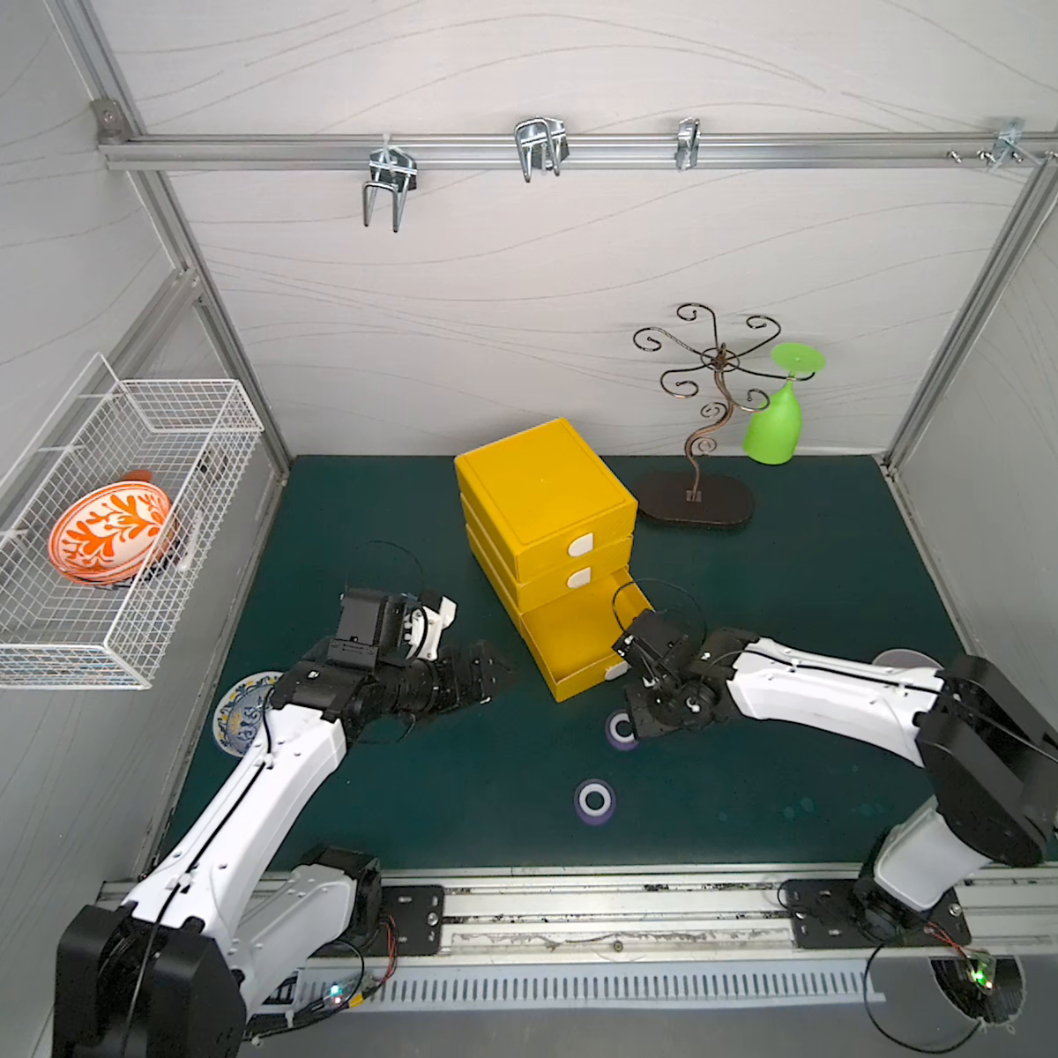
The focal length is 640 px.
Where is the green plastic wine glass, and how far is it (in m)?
(771, 428), 0.962 m
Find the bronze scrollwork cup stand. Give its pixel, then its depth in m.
(694, 497), 1.161 m
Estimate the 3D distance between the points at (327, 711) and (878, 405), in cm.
107.2
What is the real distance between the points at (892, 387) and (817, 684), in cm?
80.0
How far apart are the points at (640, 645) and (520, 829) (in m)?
0.308
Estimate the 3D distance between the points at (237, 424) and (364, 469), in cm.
45.7
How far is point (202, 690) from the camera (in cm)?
99.6
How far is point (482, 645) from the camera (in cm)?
72.3
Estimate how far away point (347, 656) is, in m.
0.630
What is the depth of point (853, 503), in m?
1.162
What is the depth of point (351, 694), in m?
0.566
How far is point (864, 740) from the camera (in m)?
0.530
